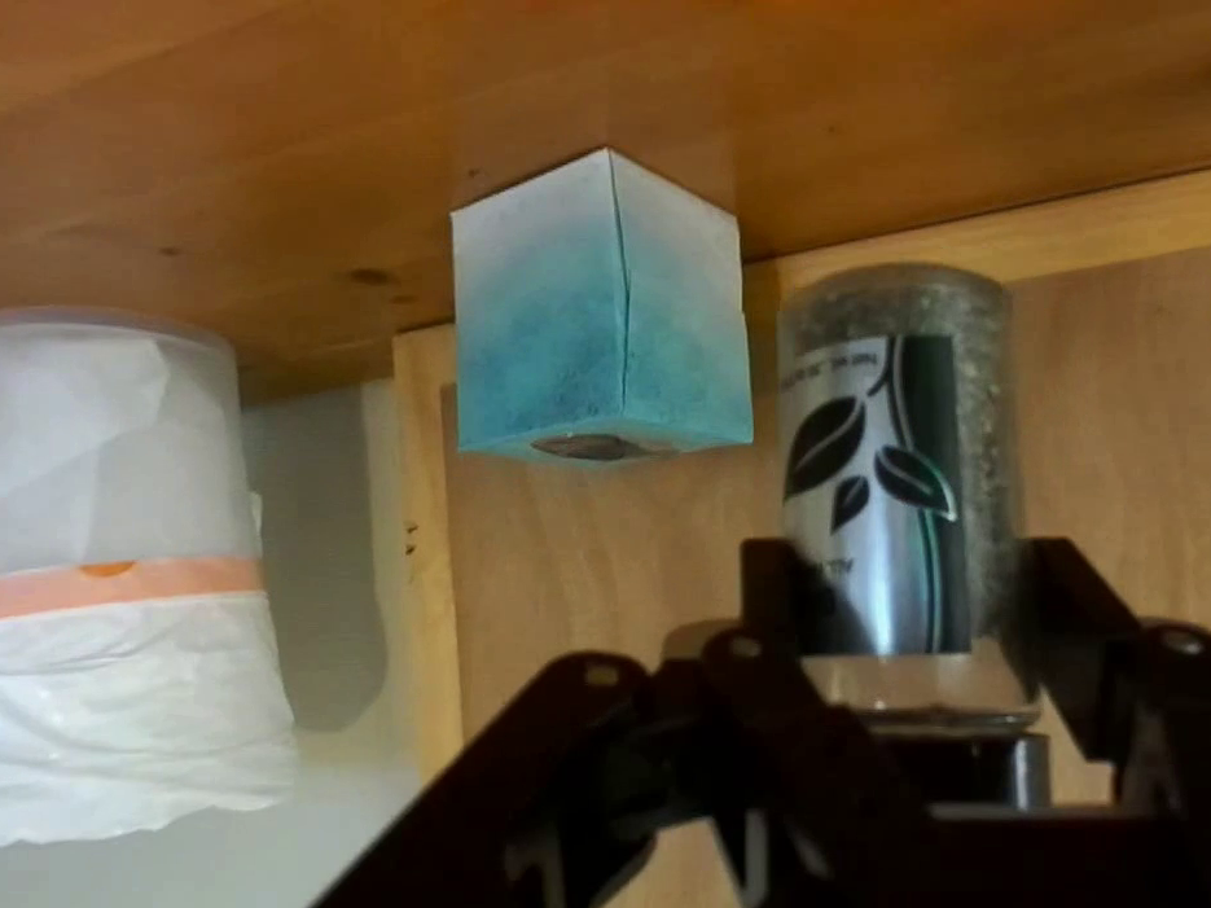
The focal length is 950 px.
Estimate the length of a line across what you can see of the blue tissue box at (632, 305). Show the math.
Real size ≈ 15.1 cm
Edge pixels: (454, 310), (742, 302)
Size in the image = sqrt((742 - 454)^2 + (310 - 302)^2) = 288 px
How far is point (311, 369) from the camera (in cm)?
76.9
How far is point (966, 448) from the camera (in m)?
0.152
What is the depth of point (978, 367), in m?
0.156
